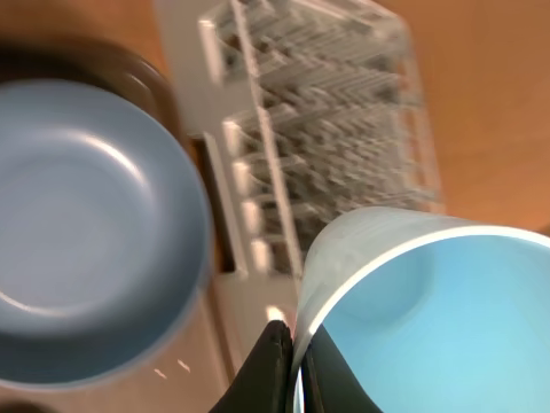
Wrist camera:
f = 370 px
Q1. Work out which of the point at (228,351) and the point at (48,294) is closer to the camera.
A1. The point at (48,294)

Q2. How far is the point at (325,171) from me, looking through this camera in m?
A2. Around 0.564 m

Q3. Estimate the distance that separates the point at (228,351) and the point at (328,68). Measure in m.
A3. Around 0.423 m

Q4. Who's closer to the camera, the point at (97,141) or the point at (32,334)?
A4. The point at (32,334)

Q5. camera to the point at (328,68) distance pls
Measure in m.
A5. Around 0.566 m

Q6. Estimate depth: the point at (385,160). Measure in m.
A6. Around 0.738 m

